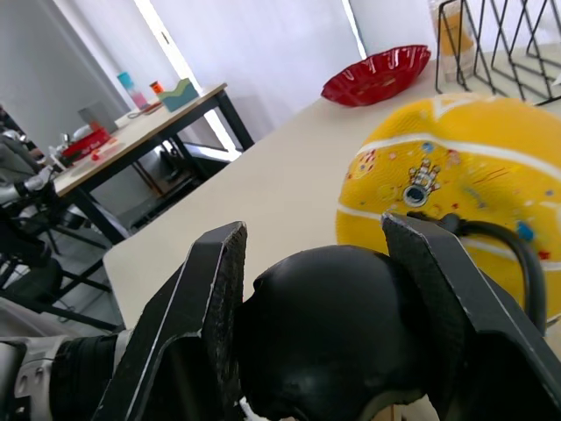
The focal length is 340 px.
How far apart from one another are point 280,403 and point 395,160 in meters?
0.21

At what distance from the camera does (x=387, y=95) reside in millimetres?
684

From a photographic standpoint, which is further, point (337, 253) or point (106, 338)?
point (106, 338)

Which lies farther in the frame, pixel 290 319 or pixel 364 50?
pixel 364 50

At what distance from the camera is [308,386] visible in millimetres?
62

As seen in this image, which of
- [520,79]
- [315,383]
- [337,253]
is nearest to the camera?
[315,383]

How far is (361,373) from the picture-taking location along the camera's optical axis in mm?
62

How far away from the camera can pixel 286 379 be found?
64 mm

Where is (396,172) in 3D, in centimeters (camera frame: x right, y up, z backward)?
(8.3, 2.4, -24.4)

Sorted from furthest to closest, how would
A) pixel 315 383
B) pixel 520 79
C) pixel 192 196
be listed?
pixel 192 196
pixel 520 79
pixel 315 383

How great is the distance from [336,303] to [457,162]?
178 mm

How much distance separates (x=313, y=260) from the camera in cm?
8.3

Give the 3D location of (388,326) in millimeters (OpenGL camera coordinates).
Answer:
(21, -24, -67)

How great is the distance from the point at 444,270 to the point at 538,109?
0.20 m

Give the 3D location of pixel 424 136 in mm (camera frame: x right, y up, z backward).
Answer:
(95, 46, -226)

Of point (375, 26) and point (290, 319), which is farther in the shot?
point (375, 26)

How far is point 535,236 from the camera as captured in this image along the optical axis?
0.592 ft

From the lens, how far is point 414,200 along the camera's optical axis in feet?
0.80

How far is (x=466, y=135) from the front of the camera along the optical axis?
0.20 m

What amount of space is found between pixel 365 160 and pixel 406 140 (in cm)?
3.3

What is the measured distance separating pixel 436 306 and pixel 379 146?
0.651 ft

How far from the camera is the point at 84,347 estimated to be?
272 millimetres

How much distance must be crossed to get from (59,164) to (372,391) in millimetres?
1957
